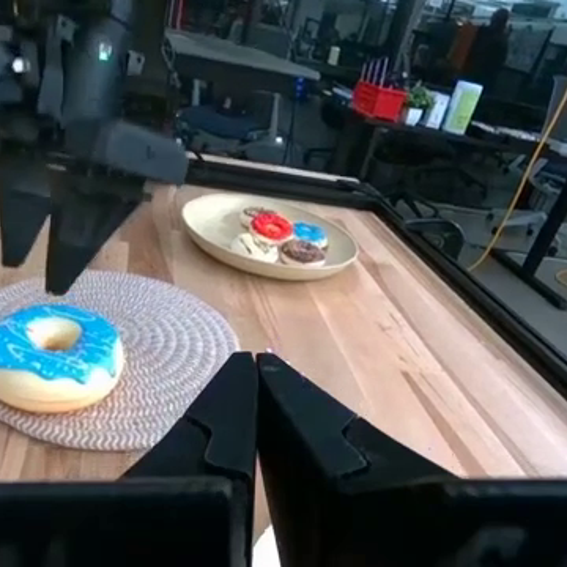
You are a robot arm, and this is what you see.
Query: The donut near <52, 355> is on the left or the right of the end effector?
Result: Left
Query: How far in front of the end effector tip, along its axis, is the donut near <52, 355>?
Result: 165 millimetres
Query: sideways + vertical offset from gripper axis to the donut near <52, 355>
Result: Left 101 millimetres, down 85 millimetres
